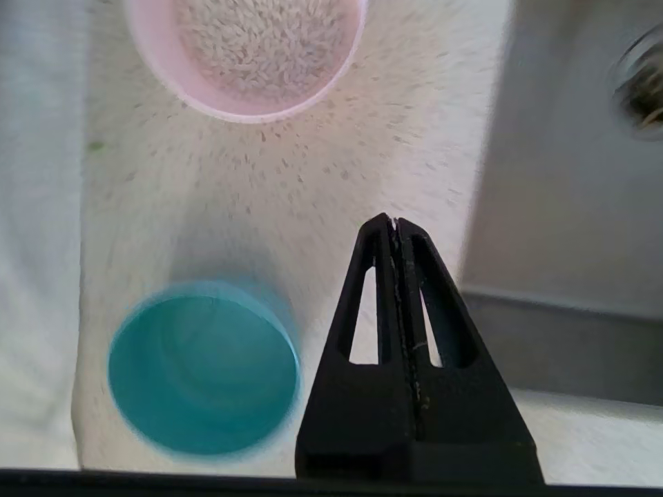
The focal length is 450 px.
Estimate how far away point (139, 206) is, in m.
0.298
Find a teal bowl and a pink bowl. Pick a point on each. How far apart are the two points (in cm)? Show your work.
Teal bowl: at (203, 369), depth ≈ 31.6 cm
Pink bowl: at (245, 56), depth ≈ 27.8 cm
Difference in the image plane ≈ 21.0 cm
Depth difference = 31.6 - 27.8 = 3.8 cm
Total distance = √(difference in the image plane² + depth difference²) = √(21.0² + 3.8²) = 21.3 cm
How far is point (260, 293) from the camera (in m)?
0.313
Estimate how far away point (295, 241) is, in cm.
30.6
